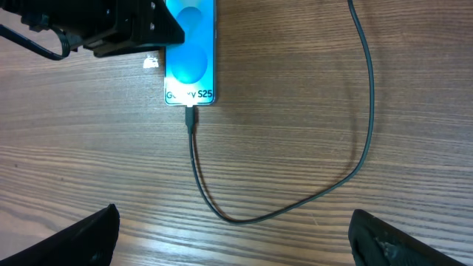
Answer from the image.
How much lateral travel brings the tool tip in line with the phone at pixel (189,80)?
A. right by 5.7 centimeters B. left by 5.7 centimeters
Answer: B
